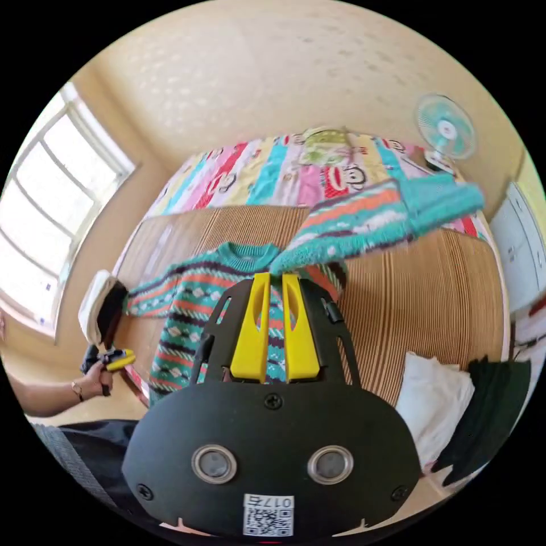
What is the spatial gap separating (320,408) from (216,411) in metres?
0.034

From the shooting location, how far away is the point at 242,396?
1.76 inches

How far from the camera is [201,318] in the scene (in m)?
0.345

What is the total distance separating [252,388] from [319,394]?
23 mm

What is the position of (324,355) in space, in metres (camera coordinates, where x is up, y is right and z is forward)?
(-0.034, 0.022, 0.064)

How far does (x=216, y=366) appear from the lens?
5.9 cm

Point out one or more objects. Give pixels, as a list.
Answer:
- ribbed brown mat (432, 296)
- green patterned knit sweater (187, 319)
- patchwork-quilted bed (273, 169)

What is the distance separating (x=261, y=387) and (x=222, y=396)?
14 millimetres

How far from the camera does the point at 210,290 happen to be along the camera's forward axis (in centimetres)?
36.6

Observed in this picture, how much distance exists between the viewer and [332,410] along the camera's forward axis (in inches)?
1.58

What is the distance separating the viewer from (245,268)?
0.366m

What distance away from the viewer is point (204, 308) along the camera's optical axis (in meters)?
0.350

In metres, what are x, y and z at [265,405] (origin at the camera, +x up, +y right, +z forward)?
(-0.042, -0.003, 0.043)

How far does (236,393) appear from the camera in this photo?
0.045m

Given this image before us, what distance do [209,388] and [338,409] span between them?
0.148 feet
